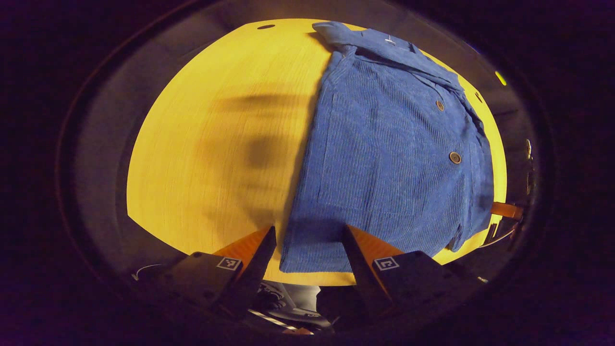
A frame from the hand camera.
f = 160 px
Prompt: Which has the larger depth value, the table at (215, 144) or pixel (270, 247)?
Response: the table at (215, 144)

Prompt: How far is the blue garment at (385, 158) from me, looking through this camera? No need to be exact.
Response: about 162 millimetres

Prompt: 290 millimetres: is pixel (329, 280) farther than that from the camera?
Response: no

